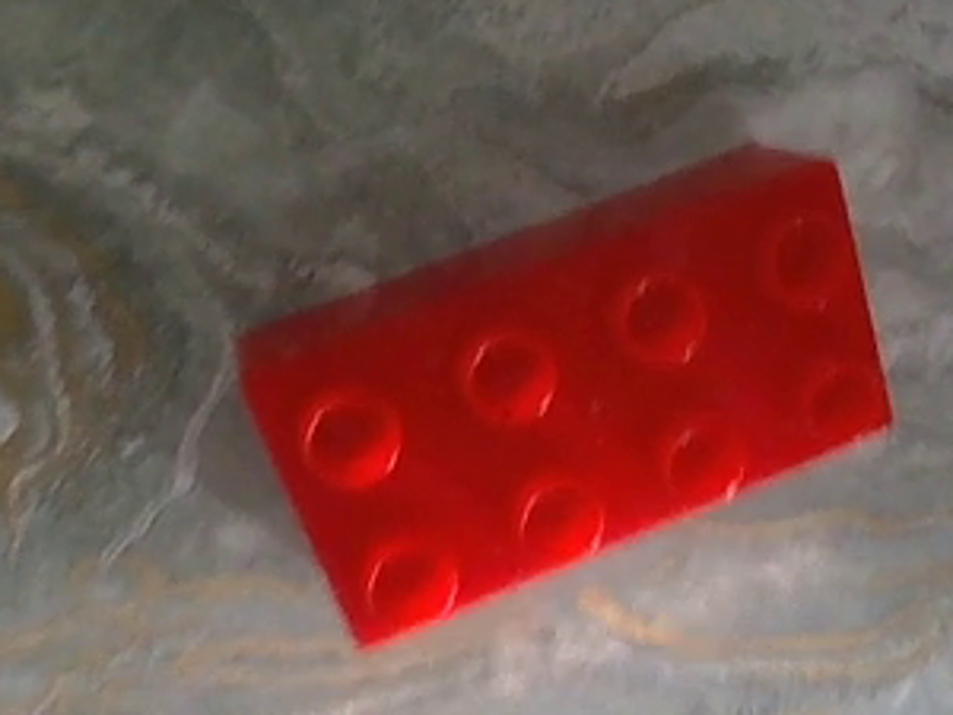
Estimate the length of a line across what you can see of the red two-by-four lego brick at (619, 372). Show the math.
True size ~ 6.2 cm
Endpoints: (289, 494), (861, 284)
Size in the image = sqrt((861 - 289)**2 + (494 - 284)**2) = 609 px
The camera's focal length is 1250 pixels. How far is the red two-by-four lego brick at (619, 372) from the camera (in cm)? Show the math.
Depth = focal length * true size / size in the image = 1250 * 6.2 / 609 = 12.7 cm
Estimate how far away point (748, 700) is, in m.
0.168
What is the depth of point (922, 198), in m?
0.152
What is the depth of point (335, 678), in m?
0.150
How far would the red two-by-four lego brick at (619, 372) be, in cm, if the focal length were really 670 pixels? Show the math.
Depth = focal length * true size / size in the image = 670 * 6.2 / 609 = 6.8 cm
